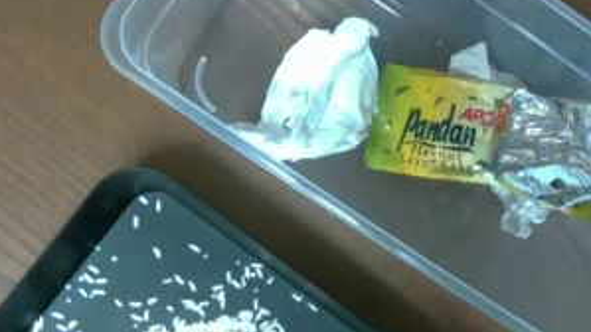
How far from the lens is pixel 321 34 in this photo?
335 millimetres

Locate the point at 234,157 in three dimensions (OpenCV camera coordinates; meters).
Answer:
(-0.033, -0.005, 0.363)

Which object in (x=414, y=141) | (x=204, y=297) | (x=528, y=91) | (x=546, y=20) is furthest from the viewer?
(x=204, y=297)

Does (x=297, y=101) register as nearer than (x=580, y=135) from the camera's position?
No

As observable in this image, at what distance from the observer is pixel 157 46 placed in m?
0.32

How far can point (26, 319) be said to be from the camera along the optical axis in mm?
347

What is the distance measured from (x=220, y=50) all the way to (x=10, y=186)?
13.3 cm

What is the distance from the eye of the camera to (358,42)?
32.6cm

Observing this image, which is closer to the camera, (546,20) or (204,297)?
(546,20)

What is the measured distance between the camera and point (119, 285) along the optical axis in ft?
1.16

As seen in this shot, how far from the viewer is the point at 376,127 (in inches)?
13.35

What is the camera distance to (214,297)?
13.87 inches

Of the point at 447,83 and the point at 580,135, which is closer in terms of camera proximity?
the point at 580,135

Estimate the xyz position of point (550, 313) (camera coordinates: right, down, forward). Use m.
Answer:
(0.149, 0.086, 0.358)

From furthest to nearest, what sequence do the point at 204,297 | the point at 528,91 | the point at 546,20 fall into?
1. the point at 204,297
2. the point at 528,91
3. the point at 546,20

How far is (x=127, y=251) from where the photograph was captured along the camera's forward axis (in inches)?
13.93

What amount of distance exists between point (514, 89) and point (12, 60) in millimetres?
267

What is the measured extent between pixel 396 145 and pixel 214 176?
102 mm

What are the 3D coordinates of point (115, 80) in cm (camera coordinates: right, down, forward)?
(-9.6, -4.7, 36.7)

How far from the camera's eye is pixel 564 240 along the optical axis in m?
0.36

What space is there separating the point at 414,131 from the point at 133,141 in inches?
6.01

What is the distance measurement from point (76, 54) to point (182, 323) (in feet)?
0.52

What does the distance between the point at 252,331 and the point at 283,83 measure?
0.438 feet
